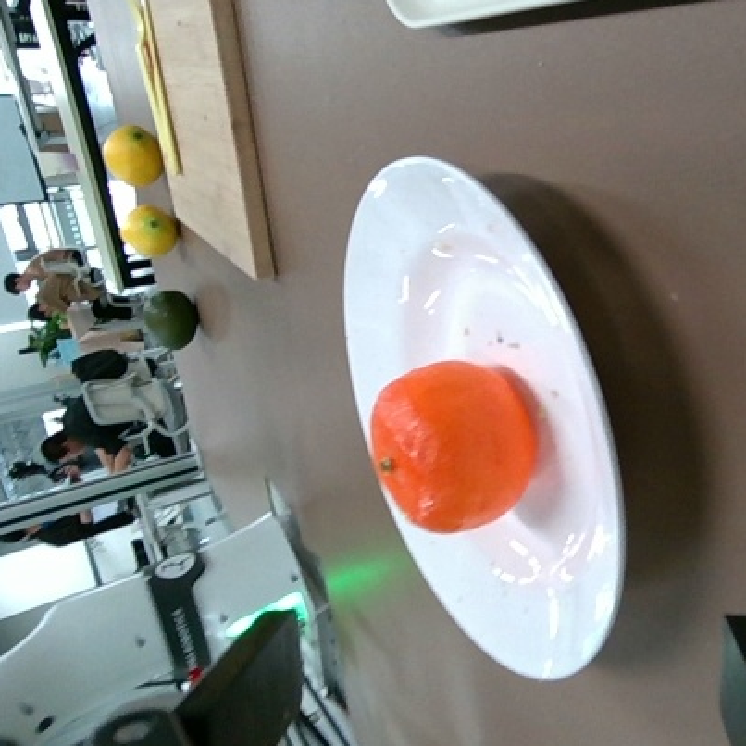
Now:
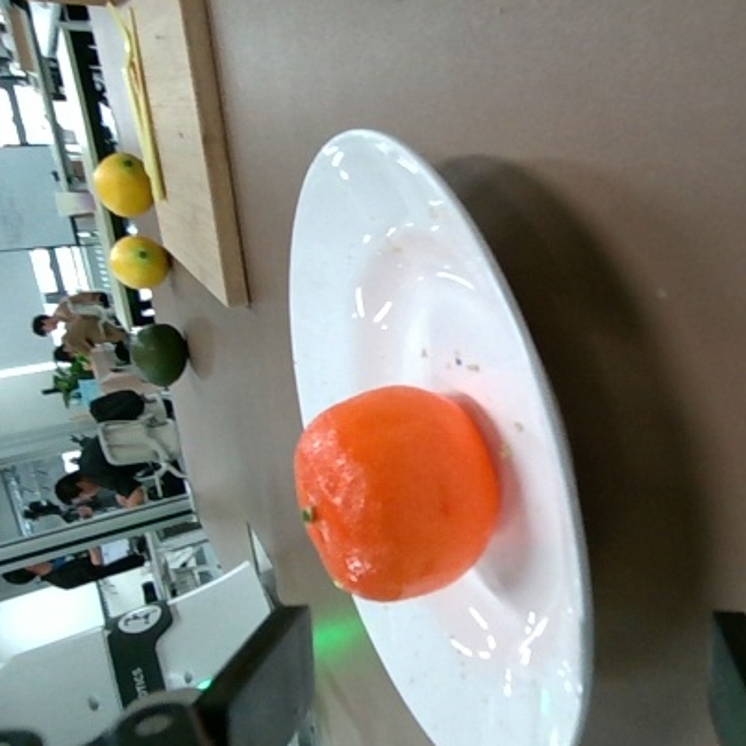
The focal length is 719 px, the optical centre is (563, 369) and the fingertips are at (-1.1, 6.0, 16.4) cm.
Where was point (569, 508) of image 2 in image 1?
[609, 456]
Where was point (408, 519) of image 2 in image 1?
[469, 467]
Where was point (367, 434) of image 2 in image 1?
[435, 400]
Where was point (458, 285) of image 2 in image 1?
[501, 278]
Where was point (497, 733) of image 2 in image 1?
[536, 634]
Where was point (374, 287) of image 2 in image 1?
[422, 277]
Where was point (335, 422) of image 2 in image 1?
[408, 391]
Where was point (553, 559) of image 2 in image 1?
[583, 498]
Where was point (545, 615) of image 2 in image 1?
[577, 542]
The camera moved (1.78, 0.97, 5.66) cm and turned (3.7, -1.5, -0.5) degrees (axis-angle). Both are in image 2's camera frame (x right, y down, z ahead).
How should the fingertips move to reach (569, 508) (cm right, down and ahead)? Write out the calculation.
Same point in image 1: (609, 456)
Lens distortion: small
With the camera's turn undone = (609, 456) rotated by (-3.7, 1.5, 0.5) degrees = (628, 504)
Disparity in x = 628 - 569 = 59 px
Pixels from centre = 628 - 563 = 65 px
Depth = (focal length * move right - pixels from centre * move ahead) / disparity = (719 * 1.78 - 65 * 5.66) / 59 = (1279.82 - 367.9) / 59 = 911.92 / 59 = 15.5 cm
Right of the camera = (x - centre x) * depth / focal length = (569 - 563) * 15.5 / 719 = 0.1 cm
Down from the camera = (y - centre y) * depth / focal length = (508 - 369) * 15.5 / 719 = 3.0 cm
Offset = (right, down, depth) - fingertips = (0.1, 3.0, 15.5) - (-1.1, 6.0, 16.4) = (1.2, -3.0, -0.9) cm
Between the fingers? no
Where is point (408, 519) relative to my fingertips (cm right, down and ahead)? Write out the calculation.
Same point in image 1: (469, 467)
Lens distortion: small
With the camera's turn undone = (469, 467) rotated by (-3.7, 1.5, 0.5) degrees = (486, 514)
Disparity in x = 486 - 408 = 78 px
Pixels from centre = 486 - 563 = -77 px
Depth = (focal length * move right - pixels from centre * move ahead) / disparity = (719 * 1.78 - (-77) * 5.66) / 78 = (1279.82 - (-435.82)) / 78 = 1715.64 / 78 = 22.0 cm
Right of the camera = (x - centre x) * depth / focal length = (408 - 563) * 22.0 / 719 = -4.7 cm
Down from the camera = (y - centre y) * depth / focal length = (519 - 369) * 22.0 / 719 = 4.6 cm
Offset = (right, down, depth) - fingertips = (-4.7, 4.6, 22.0) - (-1.1, 6.0, 16.4) = (-3.6, -1.4, 5.6) cm
Between the fingers? no
